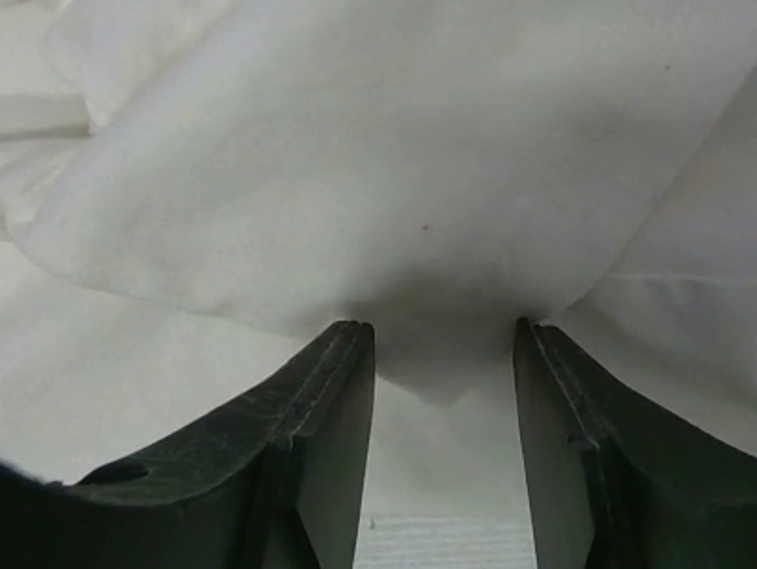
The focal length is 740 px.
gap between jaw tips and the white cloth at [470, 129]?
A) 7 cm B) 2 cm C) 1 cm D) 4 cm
D)
